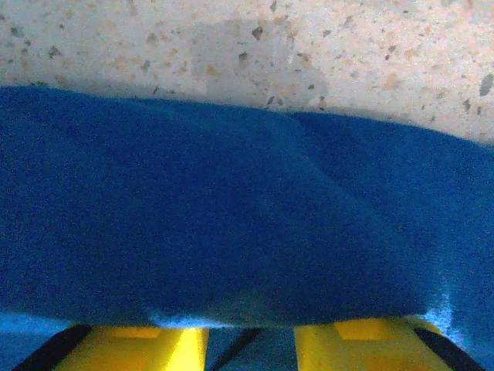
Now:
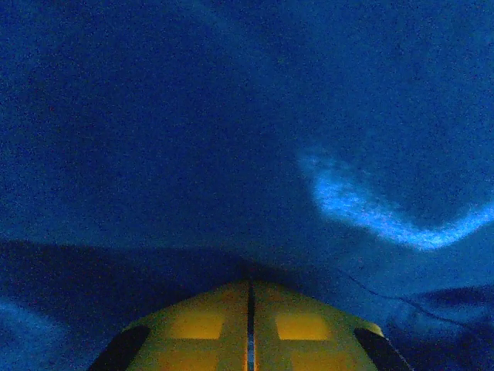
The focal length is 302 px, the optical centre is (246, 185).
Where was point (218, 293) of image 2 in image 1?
on the gripper
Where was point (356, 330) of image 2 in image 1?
on the gripper
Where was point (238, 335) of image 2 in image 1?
on the gripper
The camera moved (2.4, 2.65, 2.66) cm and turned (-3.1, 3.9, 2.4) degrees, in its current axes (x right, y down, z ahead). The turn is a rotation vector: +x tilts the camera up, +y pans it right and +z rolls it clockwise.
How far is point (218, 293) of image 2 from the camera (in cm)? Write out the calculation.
In image 1: it moves with the camera, so can't triangulate
Depth by eye ~ 8.0 cm
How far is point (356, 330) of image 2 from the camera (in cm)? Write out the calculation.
In image 1: it moves with the camera, so can't triangulate
Depth by eye ~ 6.2 cm
